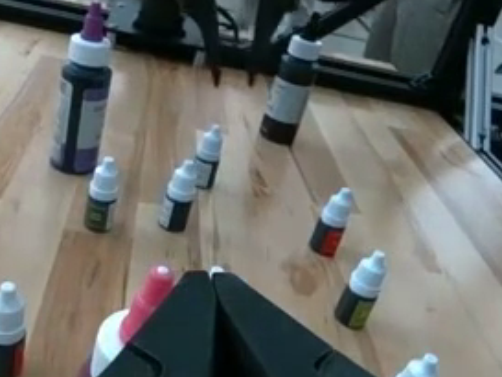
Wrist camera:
Before I pick it up, is the purple bottle at (83, 91) wider than 20 millimetres?
A: No
B: Yes
Answer: B
I want the one farther from the camera, the white cap at (420, 376) or the purple bottle at (83, 91).
A: the white cap
B: the purple bottle
Answer: B
the depth at the small bottle at (357, 298)?
A: 336 millimetres
B: 122 millimetres
C: 240 millimetres
D: 171 millimetres
Answer: A
Can u tell how long the purple bottle at (83, 91) is
A: 119 millimetres
B: 63 millimetres
C: 34 millimetres
D: 18 millimetres
Answer: A
